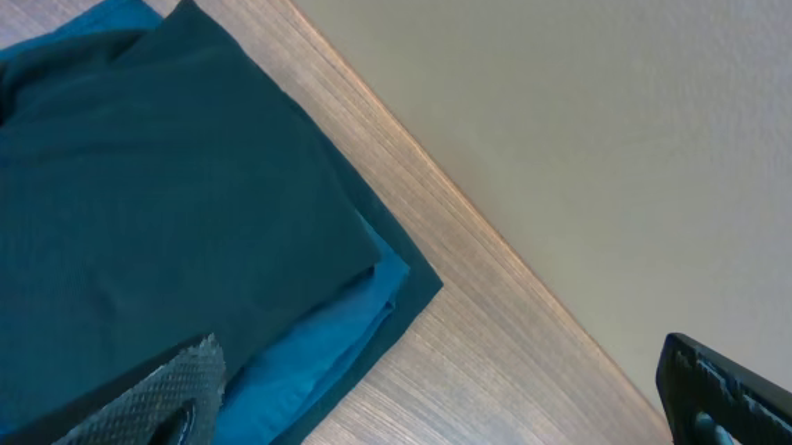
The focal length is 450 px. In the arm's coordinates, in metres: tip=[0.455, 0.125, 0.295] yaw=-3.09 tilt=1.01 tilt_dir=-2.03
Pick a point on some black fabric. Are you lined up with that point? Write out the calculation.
Black fabric: pixel (183, 232)
Where the gripper would land if lowered vertically: (231, 363)
Error right in the picture ≈ -0.032 m
Error up in the picture ≈ 0.060 m
Picture right, in the arm's axes = (cos(yaw), sin(yaw)) = (cos(-3.09), sin(-3.09)) = (-0.999, -0.052)
Picture up, in the arm's axes = (-sin(yaw), cos(yaw)) = (0.052, -0.999)
Move = error right * picture right + error up * picture up = -0.032 * (-0.999, -0.052) + 0.060 * (0.052, -0.999) = (0.035, -0.058) m
New position = tip + move = (0.455, 0.125) + (0.035, -0.058) = (0.490, 0.067) m
Distance to move = sqrt(0.035^2 + (-0.058)^2) = 0.068 m
Lined up (within 0.02 m)? 0.068 >= 0.02, so no
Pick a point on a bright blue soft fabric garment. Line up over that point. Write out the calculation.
Bright blue soft fabric garment: pixel (294, 370)
Where the gripper would land if lowered vertically: (231, 363)
Error right in the picture ≈ 0.047 m
Error up in the picture ≈ -0.002 m
Picture right, in the arm's axes = (cos(yaw), sin(yaw)) = (cos(-3.09), sin(-3.09)) = (-0.999, -0.052)
Picture up, in the arm's axes = (-sin(yaw), cos(yaw)) = (0.052, -0.999)
Move = error right * picture right + error up * picture up = 0.047 * (-0.999, -0.052) + (-0.002) * (0.052, -0.999) = (-0.047, 0.000) m
New position = tip + move = (0.455, 0.125) + (-0.047, 0.000) = (0.408, 0.125) m
Distance to move = sqrt((-0.047)^2 + 0.000^2) = 0.047 m
Lined up before the move (within 0.02 m)? 0.047 >= 0.02, so no
